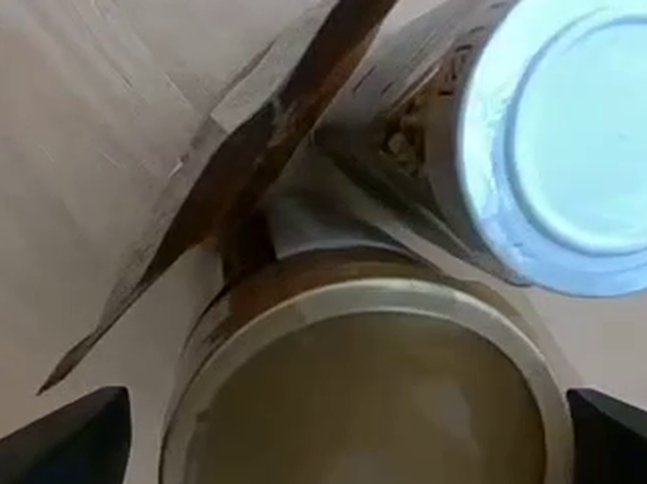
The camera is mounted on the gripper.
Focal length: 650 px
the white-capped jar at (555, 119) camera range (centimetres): 8.2
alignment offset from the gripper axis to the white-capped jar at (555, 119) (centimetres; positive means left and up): (-2.4, 4.8)
